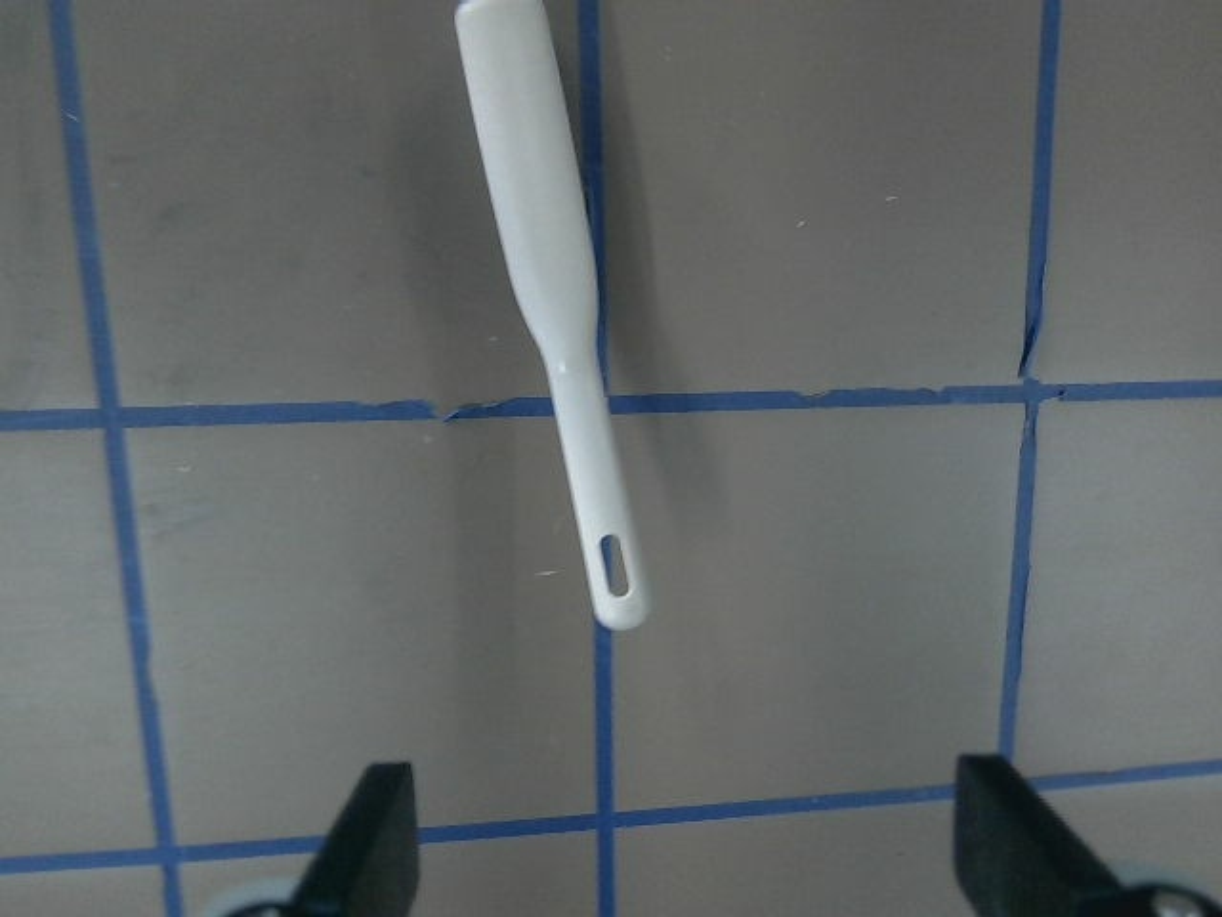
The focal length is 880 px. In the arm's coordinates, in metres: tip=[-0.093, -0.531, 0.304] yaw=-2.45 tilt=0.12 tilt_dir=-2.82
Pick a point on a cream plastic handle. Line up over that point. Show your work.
Cream plastic handle: pixel (506, 48)
Where the gripper would land: (585, 520)
Offset right in the image ≈ -0.028 m
Offset up in the image ≈ 0.198 m
Image right, in the arm's axes = (cos(yaw), sin(yaw)) = (cos(-2.45), sin(-2.45)) = (-0.770, -0.638)
Image up, in the arm's axes = (-sin(yaw), cos(yaw)) = (0.638, -0.770)
Move = offset right × image right + offset up × image up = -0.028 × (-0.770, -0.638) + 0.198 × (0.638, -0.770) = (0.148, -0.135) m
Target = tip + move = (-0.093, -0.531) + (0.148, -0.135) = (0.055, -0.666) m
Length of the move = √(0.148² + (-0.135)²) = 0.200 m
Lined up to begin with (within 0.02 m)? 0.200 ≥ 0.02, so no
